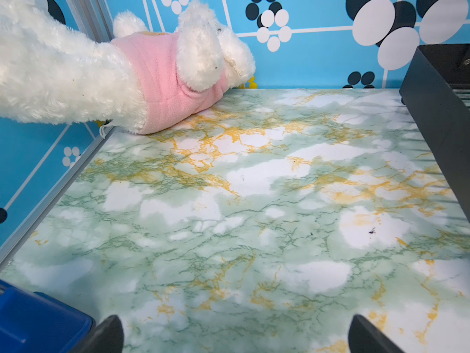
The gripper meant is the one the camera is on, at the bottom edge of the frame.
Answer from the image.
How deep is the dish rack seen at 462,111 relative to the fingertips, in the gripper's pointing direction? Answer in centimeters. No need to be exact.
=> Approximately 14 centimeters
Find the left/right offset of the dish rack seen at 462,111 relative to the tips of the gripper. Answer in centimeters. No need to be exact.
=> Right by 19 centimeters
